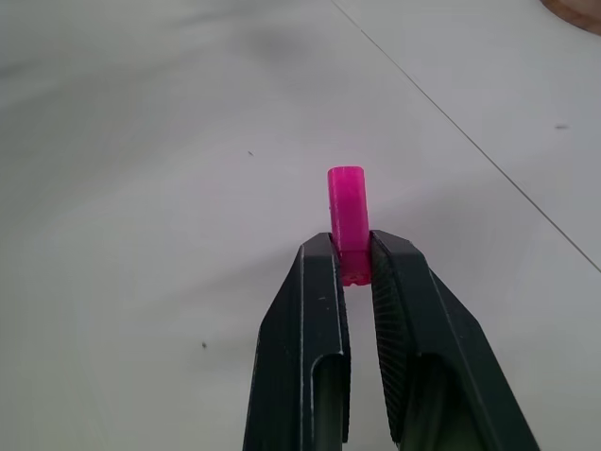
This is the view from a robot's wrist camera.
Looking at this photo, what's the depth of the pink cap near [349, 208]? approx. 9.7cm
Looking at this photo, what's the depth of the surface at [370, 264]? approx. 9.3cm
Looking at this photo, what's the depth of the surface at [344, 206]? approx. 9.7cm
